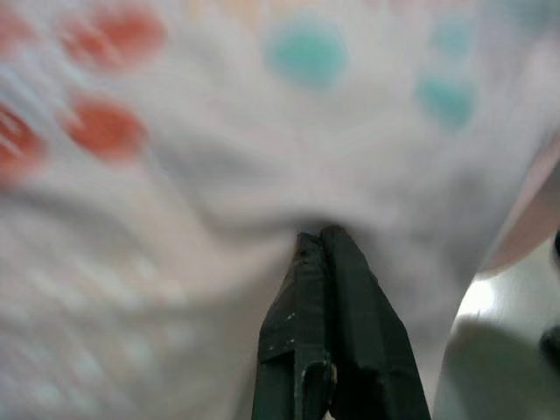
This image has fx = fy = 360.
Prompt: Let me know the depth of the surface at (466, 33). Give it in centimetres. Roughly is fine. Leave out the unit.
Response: 11

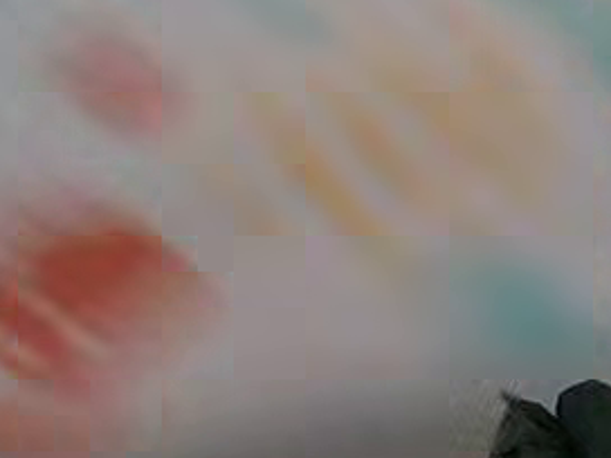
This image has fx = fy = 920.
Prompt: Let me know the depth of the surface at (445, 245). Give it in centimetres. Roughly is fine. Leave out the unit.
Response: 15

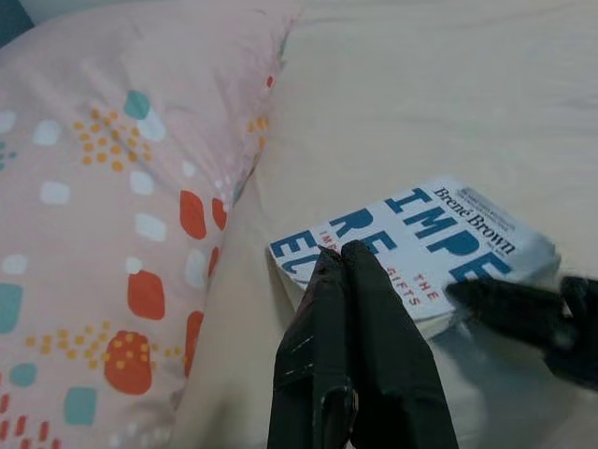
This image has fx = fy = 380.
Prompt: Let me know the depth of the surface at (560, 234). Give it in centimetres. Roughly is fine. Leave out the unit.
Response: 32

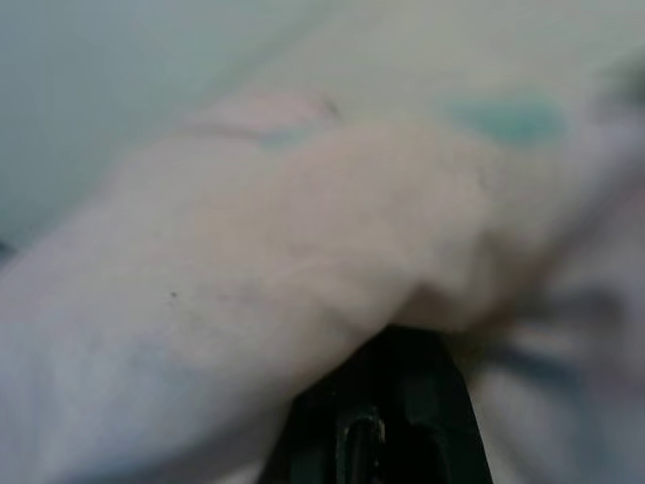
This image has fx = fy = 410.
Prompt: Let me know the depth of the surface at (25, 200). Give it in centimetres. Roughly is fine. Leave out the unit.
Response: 76

